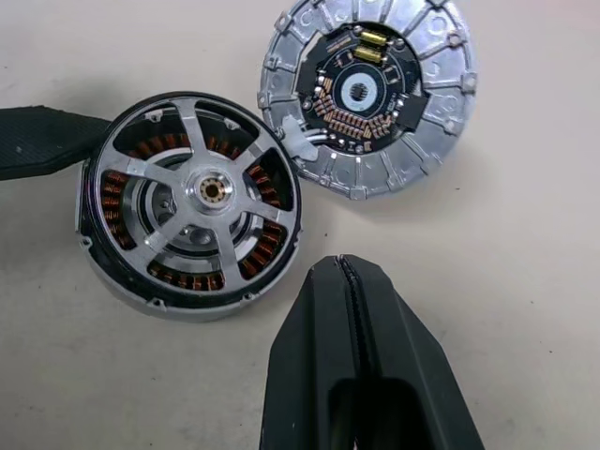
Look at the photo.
Operator: Please compute the straight-line distance between the motor housing seen at 260,250 and the thin round lid seen at 367,93. (in mm)
Robot: 75 millimeters.
Operator: Would you say the motor housing seen at 260,250 or the surface at 347,345 is farther from the camera?
Robot: The motor housing seen at 260,250.
Operator: Is it more than 80 millimeters from the camera to the surface at 441,53?
Robot: Yes.
Operator: Between the thin round lid seen at 367,93 and the surface at 382,421, what's closest to the camera?
Robot: The surface at 382,421.
Operator: Any idea how far the round spoked rotor seen at 202,195 is from the surface at 382,421, in mm?
Robot: 103 millimeters.
Operator: distance from the surface at 363,137 to the surface at 307,25, in mm?
Robot: 48 millimeters.
Operator: How far away does the surface at 363,137 sit from the point where this was shot, in mm?
Robot: 150 millimeters.
